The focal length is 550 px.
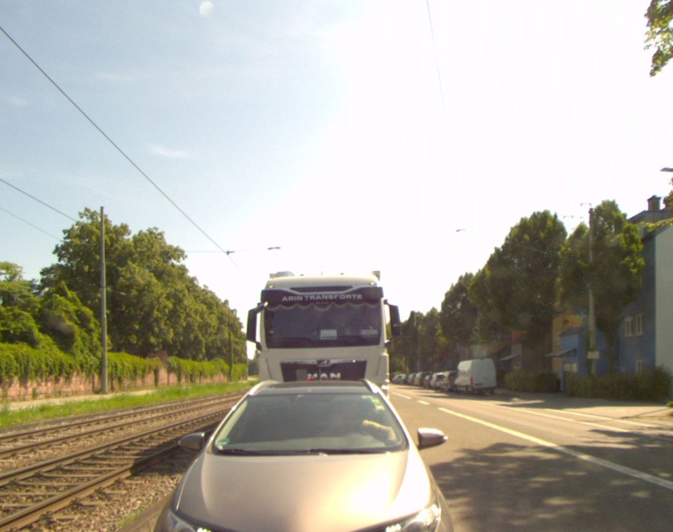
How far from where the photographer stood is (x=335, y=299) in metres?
10.3

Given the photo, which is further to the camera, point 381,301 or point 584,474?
point 381,301

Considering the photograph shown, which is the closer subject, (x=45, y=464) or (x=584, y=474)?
(x=584, y=474)

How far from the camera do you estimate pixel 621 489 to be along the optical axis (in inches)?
270

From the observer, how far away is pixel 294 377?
9.91 metres

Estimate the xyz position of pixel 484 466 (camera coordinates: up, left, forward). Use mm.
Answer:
(-3340, -2507, 8804)

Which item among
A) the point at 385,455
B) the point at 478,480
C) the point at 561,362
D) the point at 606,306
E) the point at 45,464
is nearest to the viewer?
the point at 385,455

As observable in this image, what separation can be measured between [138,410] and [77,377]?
10592mm

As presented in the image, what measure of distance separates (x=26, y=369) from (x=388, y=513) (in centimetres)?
2664

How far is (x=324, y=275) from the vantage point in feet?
39.7

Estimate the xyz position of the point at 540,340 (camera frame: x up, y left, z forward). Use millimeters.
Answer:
(-5775, -15630, 41901)

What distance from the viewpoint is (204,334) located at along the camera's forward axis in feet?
233

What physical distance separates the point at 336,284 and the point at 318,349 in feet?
4.43

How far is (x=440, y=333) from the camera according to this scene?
71807 millimetres

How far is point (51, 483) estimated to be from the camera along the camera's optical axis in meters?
8.29

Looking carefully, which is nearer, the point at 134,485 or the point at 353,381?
the point at 134,485

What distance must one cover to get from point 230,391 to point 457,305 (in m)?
30.3

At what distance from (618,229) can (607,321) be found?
16.7ft

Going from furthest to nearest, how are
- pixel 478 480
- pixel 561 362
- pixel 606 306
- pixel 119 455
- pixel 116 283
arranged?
pixel 116 283 → pixel 561 362 → pixel 606 306 → pixel 119 455 → pixel 478 480

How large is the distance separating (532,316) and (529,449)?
3105cm

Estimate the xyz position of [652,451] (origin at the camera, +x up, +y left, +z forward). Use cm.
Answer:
(-367, -632, 1050)

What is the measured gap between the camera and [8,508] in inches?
260

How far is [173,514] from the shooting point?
2997 millimetres
